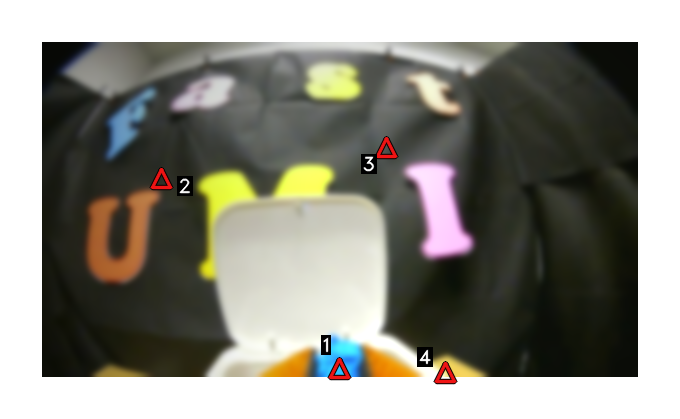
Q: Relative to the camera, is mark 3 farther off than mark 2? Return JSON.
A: {"value": true}
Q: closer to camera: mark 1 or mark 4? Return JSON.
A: {"value": "mark 1"}
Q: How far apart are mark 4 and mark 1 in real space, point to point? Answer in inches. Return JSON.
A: {"value_in": 20.9}
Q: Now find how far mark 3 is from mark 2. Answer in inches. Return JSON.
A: {"value_in": 25.8}
